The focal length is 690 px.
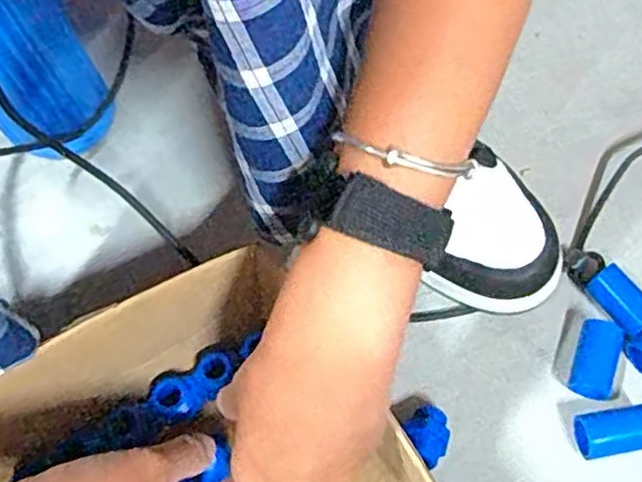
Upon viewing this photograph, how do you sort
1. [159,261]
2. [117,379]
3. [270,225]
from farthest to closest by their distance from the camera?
[159,261]
[117,379]
[270,225]

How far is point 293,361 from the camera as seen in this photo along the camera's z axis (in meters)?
0.269

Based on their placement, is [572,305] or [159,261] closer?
[572,305]

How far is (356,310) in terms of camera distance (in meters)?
0.262

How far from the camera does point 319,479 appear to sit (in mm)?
304

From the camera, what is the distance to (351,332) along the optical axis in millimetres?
264

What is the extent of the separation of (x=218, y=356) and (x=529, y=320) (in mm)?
195

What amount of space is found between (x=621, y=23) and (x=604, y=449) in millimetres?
344

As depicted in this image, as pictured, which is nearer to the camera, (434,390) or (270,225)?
(270,225)

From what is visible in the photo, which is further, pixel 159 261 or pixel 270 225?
pixel 159 261

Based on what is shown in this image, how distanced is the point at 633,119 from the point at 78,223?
41.0 cm

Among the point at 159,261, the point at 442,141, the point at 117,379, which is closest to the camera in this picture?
the point at 442,141

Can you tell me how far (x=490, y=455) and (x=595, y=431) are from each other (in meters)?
0.064

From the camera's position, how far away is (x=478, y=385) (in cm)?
42.5

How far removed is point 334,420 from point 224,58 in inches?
5.68

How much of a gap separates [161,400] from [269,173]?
0.171 metres

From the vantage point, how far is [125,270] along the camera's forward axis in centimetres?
48.9

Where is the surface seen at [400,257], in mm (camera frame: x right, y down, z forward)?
(30, 6, 258)

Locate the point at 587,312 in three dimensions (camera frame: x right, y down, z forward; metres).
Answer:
(0.174, 0.047, 0.435)

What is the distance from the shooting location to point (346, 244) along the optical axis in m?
0.255

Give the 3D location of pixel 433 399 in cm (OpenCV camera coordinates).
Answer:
(7.0, 9.8, 42.3)

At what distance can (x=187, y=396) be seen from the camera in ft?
1.337

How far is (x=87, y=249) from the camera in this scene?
49.6 centimetres
